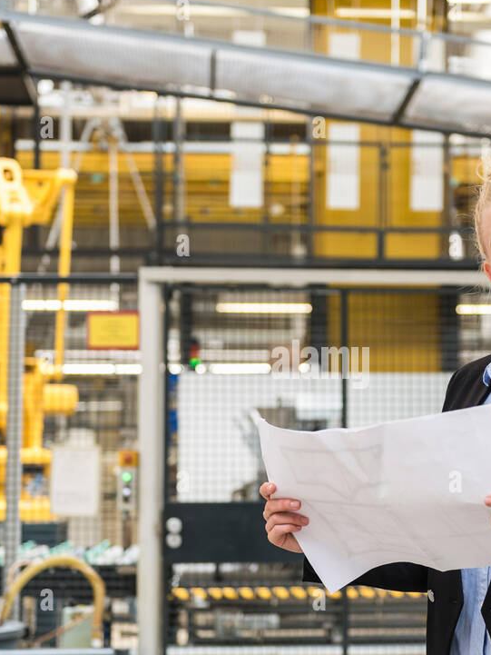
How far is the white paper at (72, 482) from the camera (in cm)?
476.2
